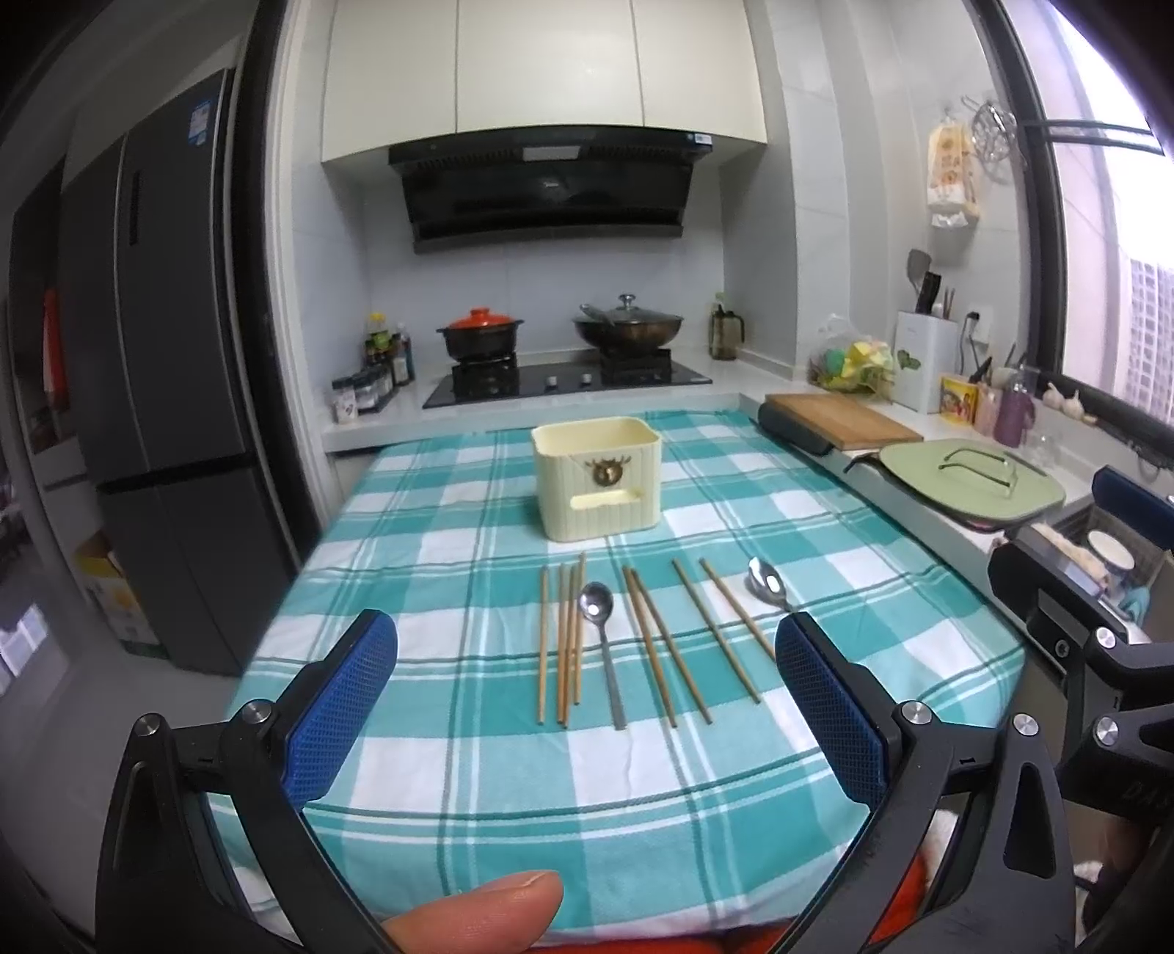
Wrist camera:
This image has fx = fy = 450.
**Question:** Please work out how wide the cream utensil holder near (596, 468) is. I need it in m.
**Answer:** Around 0.159 m across.

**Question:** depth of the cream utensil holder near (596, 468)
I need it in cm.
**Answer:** Somewhere near 56.2 cm.

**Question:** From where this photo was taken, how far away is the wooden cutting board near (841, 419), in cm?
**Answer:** It's roughly 77.6 cm from the lens.

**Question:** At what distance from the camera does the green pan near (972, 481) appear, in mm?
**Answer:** Around 510 mm.

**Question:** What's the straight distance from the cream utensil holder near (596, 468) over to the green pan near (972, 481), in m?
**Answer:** They're about 0.588 m apart.

